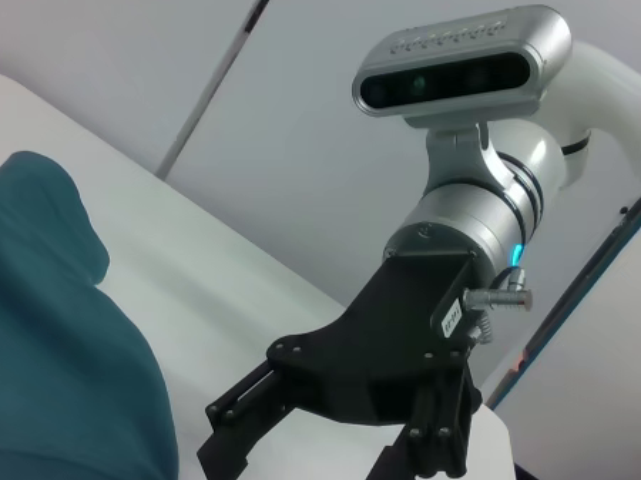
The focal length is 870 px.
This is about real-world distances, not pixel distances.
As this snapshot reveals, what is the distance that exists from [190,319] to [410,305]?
24.0 cm

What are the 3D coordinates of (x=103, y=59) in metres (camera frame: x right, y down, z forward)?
(-0.211, -0.177, 0.840)

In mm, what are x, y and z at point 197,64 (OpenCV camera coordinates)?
(-117, -167, 823)

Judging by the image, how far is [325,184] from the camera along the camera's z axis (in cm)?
81.7

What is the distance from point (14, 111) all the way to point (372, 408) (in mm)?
535

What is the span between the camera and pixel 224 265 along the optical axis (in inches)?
28.27

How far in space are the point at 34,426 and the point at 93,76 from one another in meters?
0.548

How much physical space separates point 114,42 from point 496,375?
485mm

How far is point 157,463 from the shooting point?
0.388 metres

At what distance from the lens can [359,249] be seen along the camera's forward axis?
0.823 metres

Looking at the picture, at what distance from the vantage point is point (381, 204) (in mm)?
811

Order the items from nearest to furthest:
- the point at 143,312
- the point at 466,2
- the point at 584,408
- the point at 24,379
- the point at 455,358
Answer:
the point at 455,358
the point at 24,379
the point at 143,312
the point at 466,2
the point at 584,408

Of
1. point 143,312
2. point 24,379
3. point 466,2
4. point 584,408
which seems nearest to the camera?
point 24,379

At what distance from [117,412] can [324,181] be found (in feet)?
1.462

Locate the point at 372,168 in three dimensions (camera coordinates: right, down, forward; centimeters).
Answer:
(4.8, -6.6, 80.6)

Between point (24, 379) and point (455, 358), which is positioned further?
point (24, 379)

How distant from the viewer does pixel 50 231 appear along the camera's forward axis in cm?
50.1

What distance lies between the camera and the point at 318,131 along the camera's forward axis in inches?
31.87

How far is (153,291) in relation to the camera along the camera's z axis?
585mm

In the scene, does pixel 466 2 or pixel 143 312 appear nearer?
pixel 143 312

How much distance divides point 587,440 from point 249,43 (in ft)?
2.119

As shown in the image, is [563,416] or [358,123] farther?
[563,416]

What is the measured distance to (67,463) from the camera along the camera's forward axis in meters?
0.347
